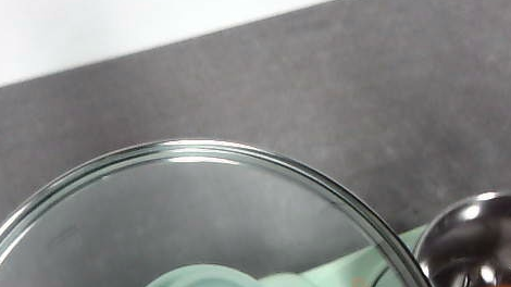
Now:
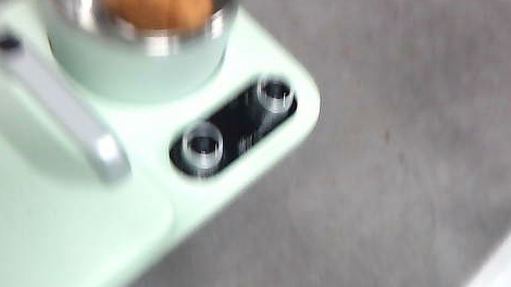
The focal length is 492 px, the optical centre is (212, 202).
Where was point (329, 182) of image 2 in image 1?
out of view
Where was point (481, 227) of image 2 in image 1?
out of view
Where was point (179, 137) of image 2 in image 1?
out of view
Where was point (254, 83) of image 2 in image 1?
out of view
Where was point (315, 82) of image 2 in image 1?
out of view
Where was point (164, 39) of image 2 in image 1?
out of view
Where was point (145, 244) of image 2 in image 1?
out of view
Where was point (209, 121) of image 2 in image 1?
out of view
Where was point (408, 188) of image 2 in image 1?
out of view
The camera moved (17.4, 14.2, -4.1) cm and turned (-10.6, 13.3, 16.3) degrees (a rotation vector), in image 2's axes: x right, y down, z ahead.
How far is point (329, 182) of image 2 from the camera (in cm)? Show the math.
In image 1: out of view, so can't triangulate
Estimated depth ≈ 48.2 cm
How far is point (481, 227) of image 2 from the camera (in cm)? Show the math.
In image 1: out of view, so can't triangulate
Estimated depth ≈ 49.0 cm
